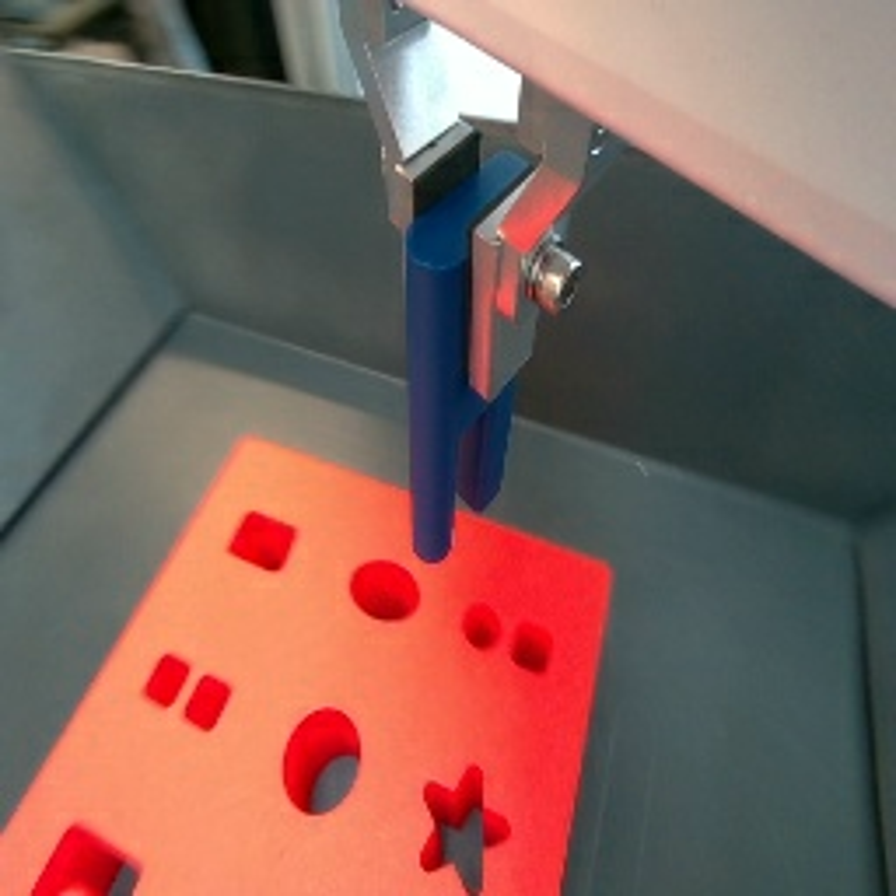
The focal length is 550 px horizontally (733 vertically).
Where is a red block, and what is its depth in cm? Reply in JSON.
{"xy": [295, 631], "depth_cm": 27.5}
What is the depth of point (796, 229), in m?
0.063
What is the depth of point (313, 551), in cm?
29.9
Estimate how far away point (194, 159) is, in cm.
41.6
